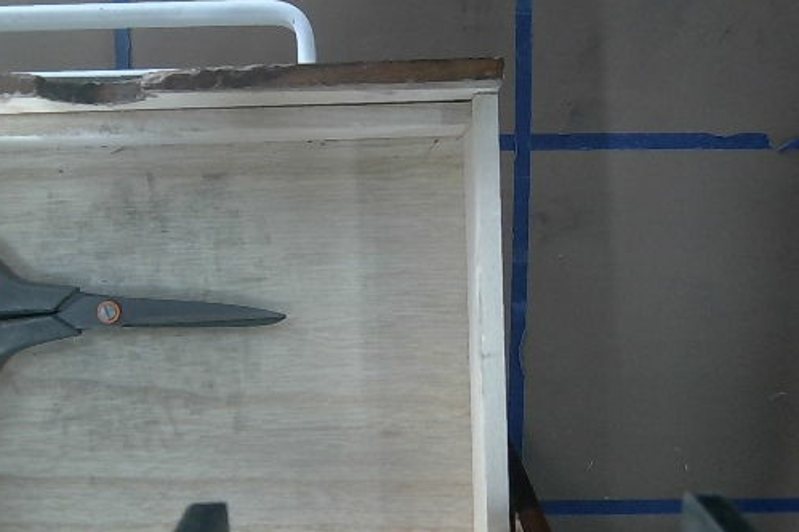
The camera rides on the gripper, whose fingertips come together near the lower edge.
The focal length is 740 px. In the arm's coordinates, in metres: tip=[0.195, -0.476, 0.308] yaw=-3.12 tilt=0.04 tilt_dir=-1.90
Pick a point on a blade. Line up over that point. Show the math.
Blade: at (88, 311)
Spot straight below the gripper: (419, 342)
Error right in the image ≈ -0.151 m
Error up in the image ≈ 0.018 m
Image right, in the arm's axes = (cos(yaw), sin(yaw)) = (cos(-3.12), sin(-3.12)) = (-1.000, -0.022)
Image up, in the arm's axes = (-sin(yaw), cos(yaw)) = (0.022, -1.000)
Move = error right × image right + error up × image up = -0.151 × (-1.000, -0.022) + 0.018 × (0.022, -1.000) = (0.151, -0.015) m
Target = tip + move = (0.195, -0.476) + (0.151, -0.015) = (0.346, -0.491) m
Length of the move = √(0.151² + (-0.015)²) = 0.152 m
Already lined up (within 0.02 m)? 0.152 ≥ 0.02, so no
